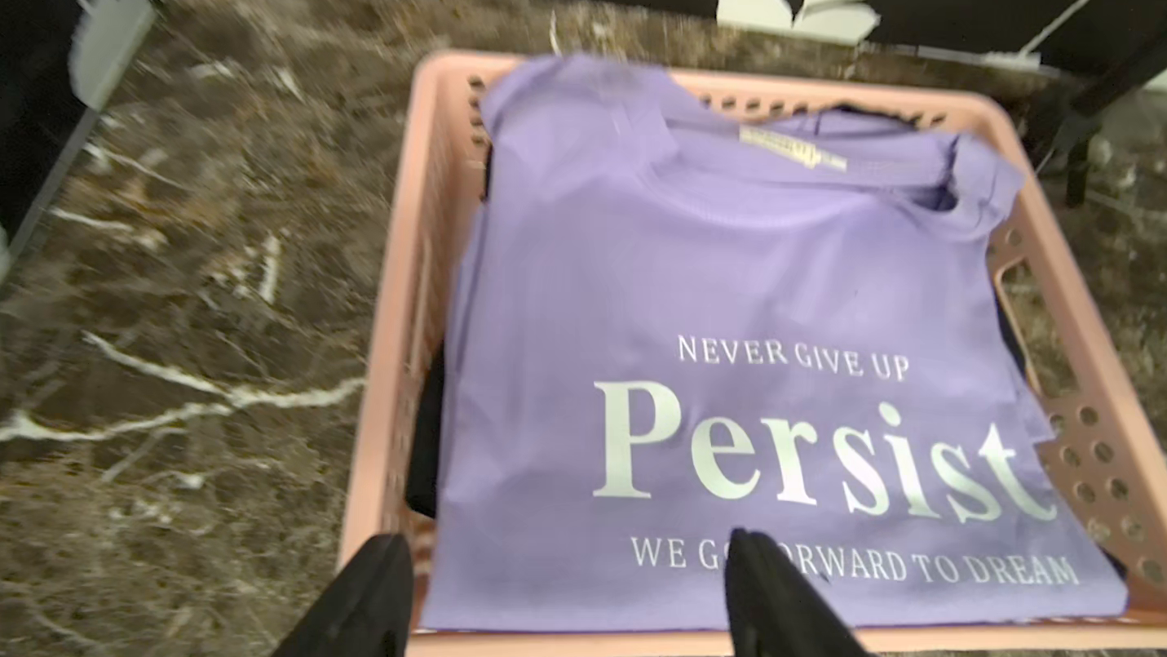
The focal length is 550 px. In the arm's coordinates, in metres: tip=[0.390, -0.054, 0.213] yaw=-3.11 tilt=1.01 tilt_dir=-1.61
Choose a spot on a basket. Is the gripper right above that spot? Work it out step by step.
Basket: at (1102, 465)
Where the gripper would land: (533, 576)
Offset right in the picture ≈ 0.258 m
Offset up in the picture ≈ 0.042 m
Picture right, in the arm's axes = (cos(yaw), sin(yaw)) = (cos(-3.11), sin(-3.11)) = (-1.000, -0.032)
Picture up, in the arm's axes = (-sin(yaw), cos(yaw)) = (0.032, -1.000)
Move = offset right × picture right + offset up × picture up = 0.258 × (-1.000, -0.032) + 0.042 × (0.032, -1.000) = (-0.257, -0.050) m
New position = tip + move = (0.390, -0.054) + (-0.257, -0.050) = (0.133, -0.104) m
Distance to move = √((-0.257)² + (-0.050)²) = 0.262 m
Lined up (within 0.02 m)? 0.262 ≥ 0.02, so no
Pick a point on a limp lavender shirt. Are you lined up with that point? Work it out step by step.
Limp lavender shirt: at (728, 277)
Where the gripper would land: (533, 576)
Offset right in the picture ≈ 0.092 m
Offset up in the picture ≈ 0.120 m
Picture right, in the arm's axes = (cos(yaw), sin(yaw)) = (cos(-3.11), sin(-3.11)) = (-1.000, -0.032)
Picture up, in the arm's axes = (-sin(yaw), cos(yaw)) = (0.032, -1.000)
Move = offset right × picture right + offset up × picture up = 0.092 × (-1.000, -0.032) + 0.120 × (0.032, -1.000) = (-0.088, -0.123) m
New position = tip + move = (0.390, -0.054) + (-0.088, -0.123) = (0.302, -0.177) m
Distance to move = √((-0.088)² + (-0.123)²) = 0.151 m
Lined up (within 0.02 m)? 0.151 ≥ 0.02, so no
